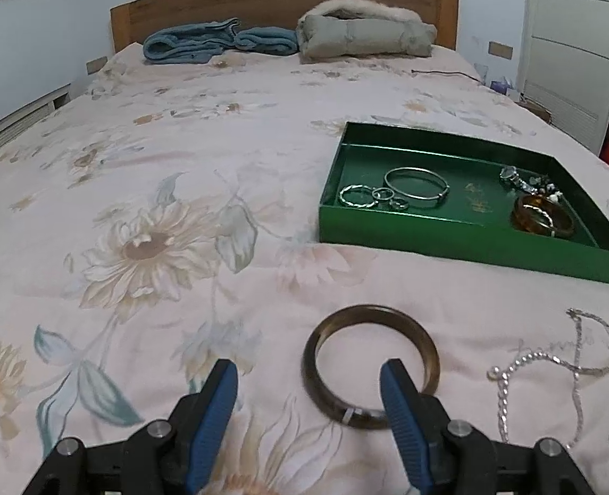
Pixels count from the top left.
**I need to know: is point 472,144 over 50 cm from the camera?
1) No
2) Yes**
1

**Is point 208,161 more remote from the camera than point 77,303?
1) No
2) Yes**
2

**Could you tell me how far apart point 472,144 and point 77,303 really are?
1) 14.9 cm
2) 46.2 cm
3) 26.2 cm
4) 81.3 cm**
2

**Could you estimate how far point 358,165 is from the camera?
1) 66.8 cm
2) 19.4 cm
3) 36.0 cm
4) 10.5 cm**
3

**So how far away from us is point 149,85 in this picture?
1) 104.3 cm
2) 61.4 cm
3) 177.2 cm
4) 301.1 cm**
1

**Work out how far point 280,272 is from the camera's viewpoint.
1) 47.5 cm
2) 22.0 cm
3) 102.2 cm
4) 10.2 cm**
2

